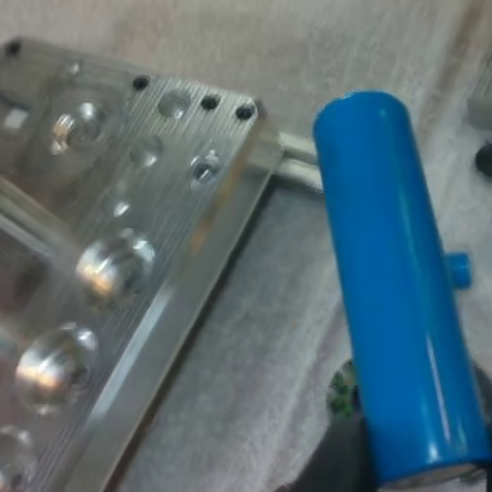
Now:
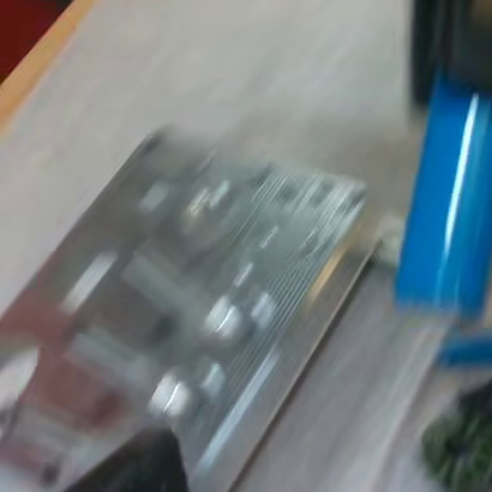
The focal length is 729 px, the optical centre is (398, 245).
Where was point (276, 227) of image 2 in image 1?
[155, 153]
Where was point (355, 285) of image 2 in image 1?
[255, 211]
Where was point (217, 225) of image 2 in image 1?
[85, 153]
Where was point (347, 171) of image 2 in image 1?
[240, 78]
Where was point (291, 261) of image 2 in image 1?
[172, 192]
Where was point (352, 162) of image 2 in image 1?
[244, 69]
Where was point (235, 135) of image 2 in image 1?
[109, 42]
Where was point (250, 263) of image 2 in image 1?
[126, 198]
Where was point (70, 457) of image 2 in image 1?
out of view
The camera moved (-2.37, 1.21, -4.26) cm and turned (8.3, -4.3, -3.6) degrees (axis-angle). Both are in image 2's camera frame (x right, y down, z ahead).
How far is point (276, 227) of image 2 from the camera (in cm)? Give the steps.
Match in image 1: (155, 153)
Lens distortion: small
Corrected for the turn = (155, 153) rotated by (-8.3, 4.3, 3.6) degrees = (219, 247)
Shift in x = 219 − 276 = -57 px
Pixels from centre = 219 − 398 = -179 px
Depth = (focal length × move right − pixels from centre × move ahead) / shift = (729 × (-2.37) − (-179) × (-4.26)) / (-57) = (-1727.73 − 762.54) / (-57) = -2490.27 / (-57) = 43.7 cm
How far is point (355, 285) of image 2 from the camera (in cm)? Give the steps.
Match in image 1: (255, 211)
Lens distortion: small
Corrected for the turn = (255, 211) rotated by (-8.3, 4.3, 3.6) degrees = (310, 309)
Shift in x = 310 − 355 = -45 px
Pixels from centre = 310 − 398 = -88 px
Depth = (focal length × move right − pixels from centre × move ahead) / shift = (729 × (-2.37) − (-88) × (-4.26)) / (-45) = (-1727.73 − 374.88) / (-45) = -2102.61 / (-45) = 46.7 cm
